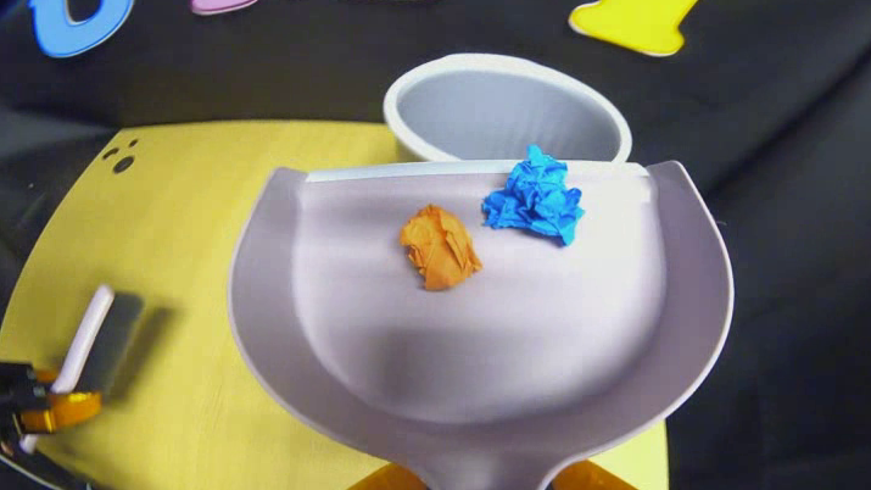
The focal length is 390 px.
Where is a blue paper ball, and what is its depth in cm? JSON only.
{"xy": [536, 198], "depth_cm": 17.6}
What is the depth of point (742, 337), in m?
0.591
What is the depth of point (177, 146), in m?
0.515
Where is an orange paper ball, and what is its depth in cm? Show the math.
Location: (440, 246)
Edge pixels: (411, 261), (467, 232)
Apparent span = √((467 − 411)² + (261 − 232)²) = 63 px
Real span ≈ 3.0 cm
Distance from the camera = focal length × real span ÷ apparent span = 390 × 3.0 ÷ 63 = 18.6 cm
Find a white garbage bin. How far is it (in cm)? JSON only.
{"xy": [503, 110], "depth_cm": 42.4}
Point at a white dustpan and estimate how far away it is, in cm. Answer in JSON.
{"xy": [485, 341], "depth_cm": 16.7}
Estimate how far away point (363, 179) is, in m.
0.184
